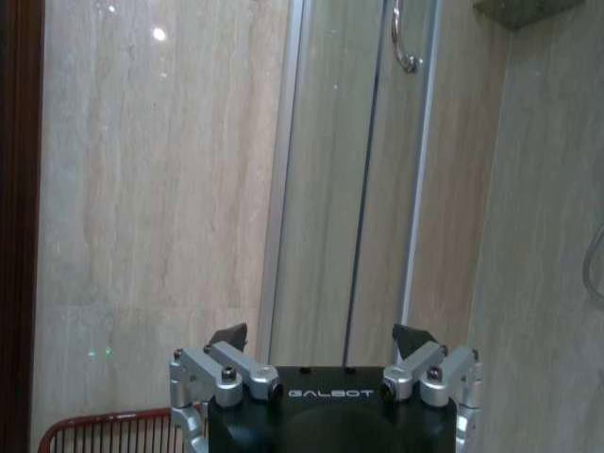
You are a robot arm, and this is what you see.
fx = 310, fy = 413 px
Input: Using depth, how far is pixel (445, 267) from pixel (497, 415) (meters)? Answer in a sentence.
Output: distance from pixel (445, 267) to pixel (497, 415) is roughly 0.416 m
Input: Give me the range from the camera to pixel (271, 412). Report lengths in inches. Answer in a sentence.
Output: Relative to the camera, pixel (271, 412) sits at a depth of 4.9 in.
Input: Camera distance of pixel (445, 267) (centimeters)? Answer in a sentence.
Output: Seen from the camera, pixel (445, 267) lies at a depth of 114.0 cm.
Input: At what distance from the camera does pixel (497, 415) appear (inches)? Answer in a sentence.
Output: The distance from the camera to pixel (497, 415) is 42.0 in.
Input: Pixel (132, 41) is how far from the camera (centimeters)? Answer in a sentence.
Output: Relative to the camera, pixel (132, 41) sits at a depth of 68.5 cm.
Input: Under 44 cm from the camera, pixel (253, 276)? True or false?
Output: False
